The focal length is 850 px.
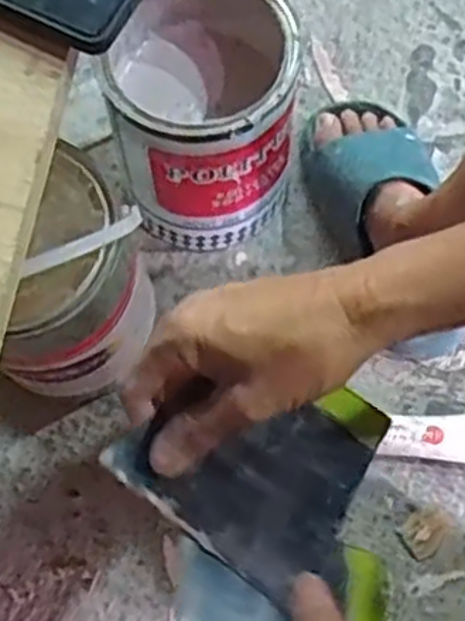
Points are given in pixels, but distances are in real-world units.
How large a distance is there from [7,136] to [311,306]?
0.612 feet

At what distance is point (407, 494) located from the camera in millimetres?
764

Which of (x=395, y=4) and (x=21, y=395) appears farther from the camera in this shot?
(x=395, y=4)

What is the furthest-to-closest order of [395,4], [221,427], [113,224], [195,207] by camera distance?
[395,4], [195,207], [113,224], [221,427]

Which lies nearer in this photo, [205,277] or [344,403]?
[344,403]

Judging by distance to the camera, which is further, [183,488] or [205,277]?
[205,277]

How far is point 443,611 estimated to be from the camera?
0.73m

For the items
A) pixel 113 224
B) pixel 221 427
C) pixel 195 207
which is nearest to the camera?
pixel 221 427

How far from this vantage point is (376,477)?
774mm

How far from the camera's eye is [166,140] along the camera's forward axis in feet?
2.21

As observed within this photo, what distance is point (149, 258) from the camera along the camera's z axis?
2.779 feet

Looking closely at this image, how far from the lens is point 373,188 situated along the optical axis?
77.7cm

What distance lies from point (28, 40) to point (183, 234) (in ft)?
1.26

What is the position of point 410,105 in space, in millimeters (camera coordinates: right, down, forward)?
(185, -212, 906)

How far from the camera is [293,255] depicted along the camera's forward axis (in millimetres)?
849

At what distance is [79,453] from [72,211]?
0.842 ft

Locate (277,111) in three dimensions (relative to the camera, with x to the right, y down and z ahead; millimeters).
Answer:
(35, -153, 667)

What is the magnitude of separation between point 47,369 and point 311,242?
0.990ft

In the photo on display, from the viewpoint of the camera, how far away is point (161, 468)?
39.0 cm

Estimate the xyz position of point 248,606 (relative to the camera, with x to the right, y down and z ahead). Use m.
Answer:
(0.007, 0.133, 0.373)

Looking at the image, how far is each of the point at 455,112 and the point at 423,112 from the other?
0.108 feet

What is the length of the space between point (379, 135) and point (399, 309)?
1.688ft

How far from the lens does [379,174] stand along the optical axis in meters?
0.78
